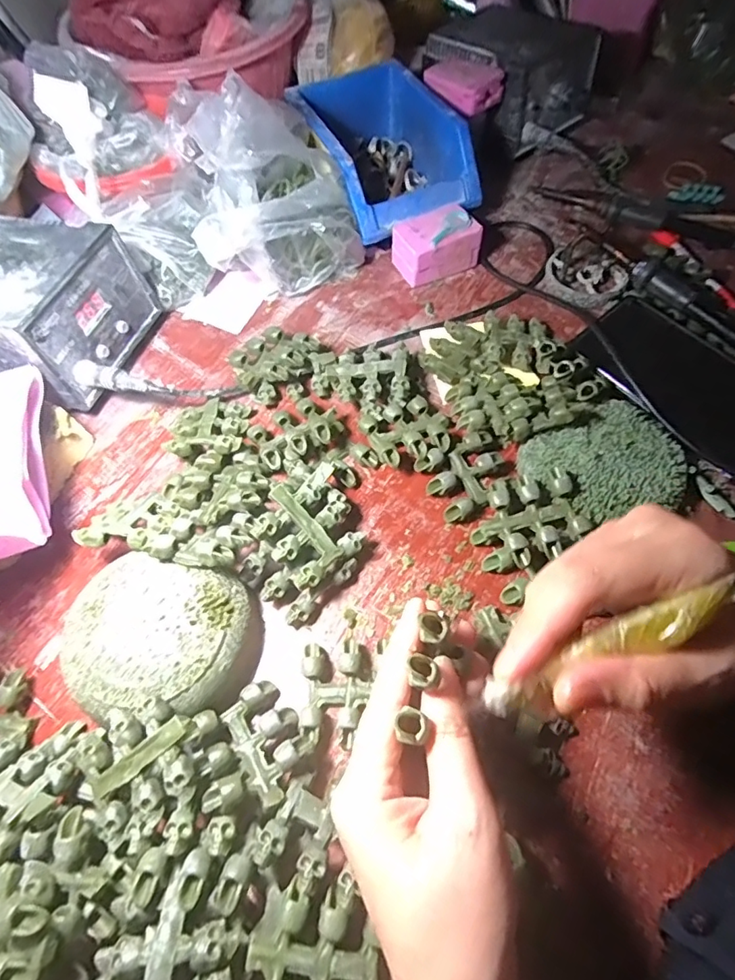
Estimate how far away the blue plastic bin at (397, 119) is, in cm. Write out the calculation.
Endpoints: (326, 79), (386, 240)
Actual size ≈ 16.7 cm
Apparent size = √((386 - 326)² + (240 - 79)²) = 172 px
Focal length ≈ 510 px
Depth = focal length × actual size / apparent size = 510 × 16.7 / 172 = 49.5 cm
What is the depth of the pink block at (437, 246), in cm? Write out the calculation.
Endpoints: (391, 261), (482, 228)
Actual size ≈ 8.7 cm
Apparent size = √((482 - 391)² + (261 - 228)²) = 97 px
Depth = focal length × actual size / apparent size = 510 × 8.7 / 97 = 45.7 cm
